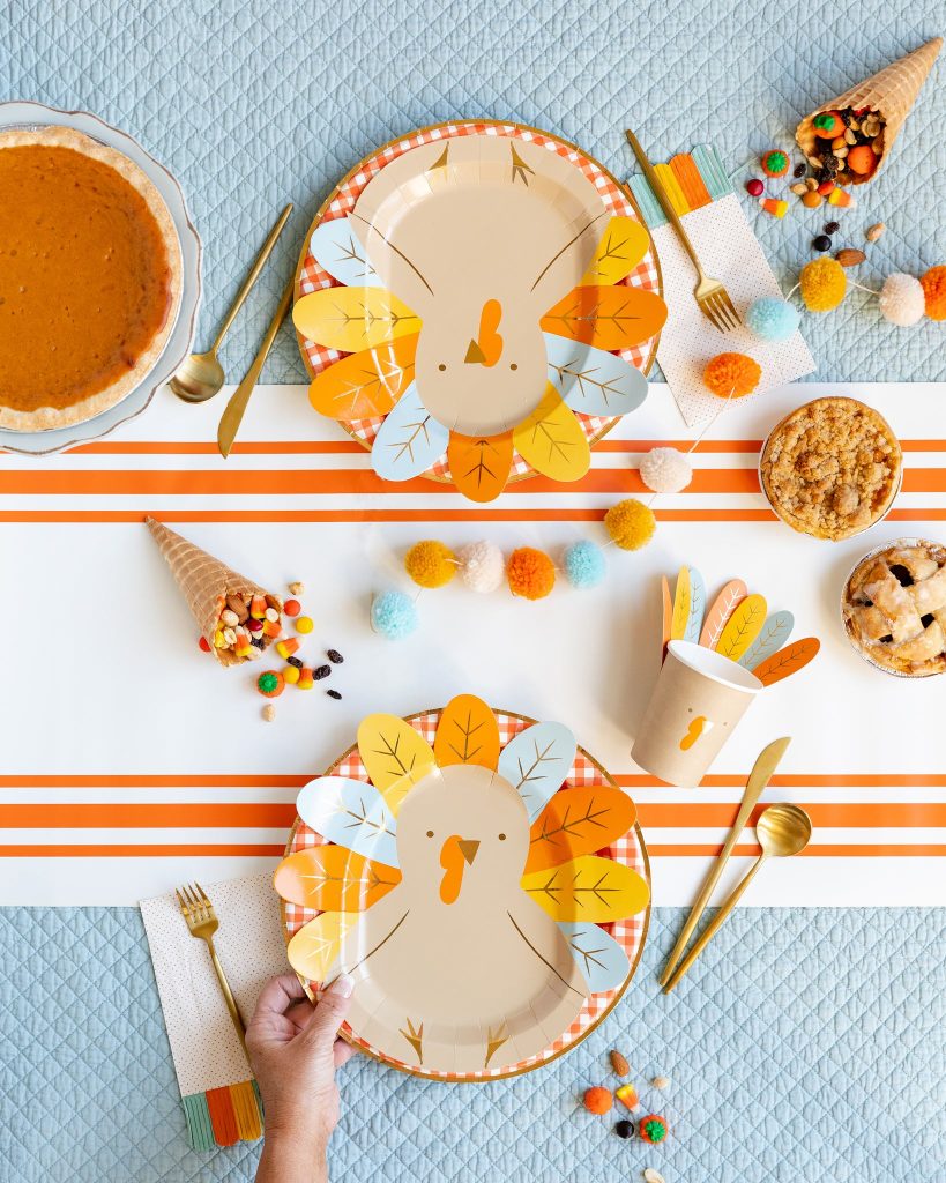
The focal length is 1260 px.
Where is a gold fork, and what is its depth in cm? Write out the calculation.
Position in the image: (707, 284)
Edges: (627, 131), (729, 329)
Size in pixels = sqrt((729 - 627)^2 + (329 - 131)^2) = 223 px
True size ≈ 16.5 cm
Depth = focal length * true size / size in pixels = 1260 * 16.5 / 223 = 93.2 cm
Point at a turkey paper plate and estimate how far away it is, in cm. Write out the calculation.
Position in the image: (466, 890)
Edges: (388, 716), (541, 1064)
Size in pixels = sqrt((541 - 388)^2 + (1064 - 716)^2) = 380 px
True size ≈ 27.8 cm
Depth = focal length * true size / size in pixels = 1260 * 27.8 / 380 = 92.2 cm
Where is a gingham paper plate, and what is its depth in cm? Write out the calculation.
Position in the image: (616, 930)
Edges: (347, 752), (602, 1019)
Size in pixels = sqrt((602 - 347)^2 + (1019 - 752)^2) = 369 px
True size ≈ 26.8 cm
Depth = focal length * true size / size in pixels = 1260 * 26.8 / 369 = 91.5 cm
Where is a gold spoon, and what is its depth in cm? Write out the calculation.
Position in the image: (206, 365)
Edges: (185, 401), (291, 202)
Size in pixels = sqrt((291 - 185)^2 + (401 - 202)^2) = 225 px
True size ≈ 16.7 cm
Depth = focal length * true size / size in pixels = 1260 * 16.7 / 225 = 93.5 cm
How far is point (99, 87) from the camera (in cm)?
93.8
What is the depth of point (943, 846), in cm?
94.6
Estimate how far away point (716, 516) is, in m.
0.939
